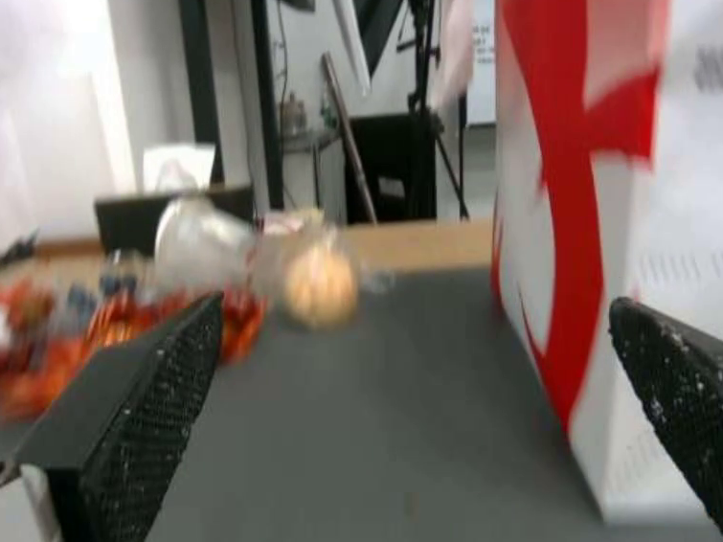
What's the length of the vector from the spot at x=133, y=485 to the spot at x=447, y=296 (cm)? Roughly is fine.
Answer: 44
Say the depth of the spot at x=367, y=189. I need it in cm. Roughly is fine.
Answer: 276
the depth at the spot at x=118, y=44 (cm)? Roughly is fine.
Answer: 82
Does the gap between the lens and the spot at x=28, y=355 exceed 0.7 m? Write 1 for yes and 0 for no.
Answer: 0
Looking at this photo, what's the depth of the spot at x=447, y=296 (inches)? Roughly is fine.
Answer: 20
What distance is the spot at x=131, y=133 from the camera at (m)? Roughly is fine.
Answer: 0.85
